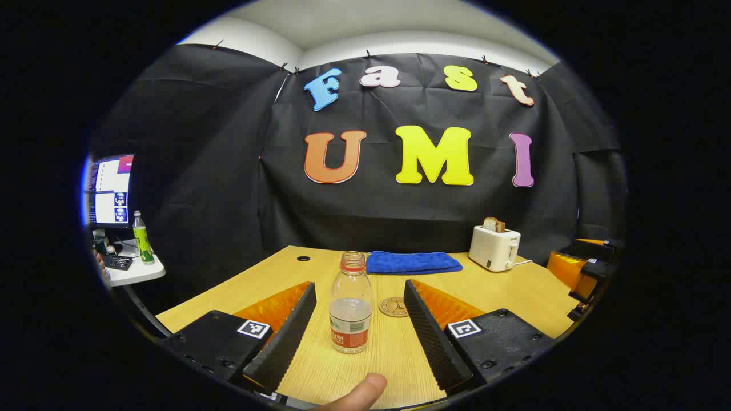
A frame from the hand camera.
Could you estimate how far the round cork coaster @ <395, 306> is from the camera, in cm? 35.6
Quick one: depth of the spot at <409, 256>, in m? 0.641
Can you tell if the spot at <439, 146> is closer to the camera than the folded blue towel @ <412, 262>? No
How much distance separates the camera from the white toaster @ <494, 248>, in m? 0.494
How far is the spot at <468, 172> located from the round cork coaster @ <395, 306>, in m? 0.635
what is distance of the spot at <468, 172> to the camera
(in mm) 657
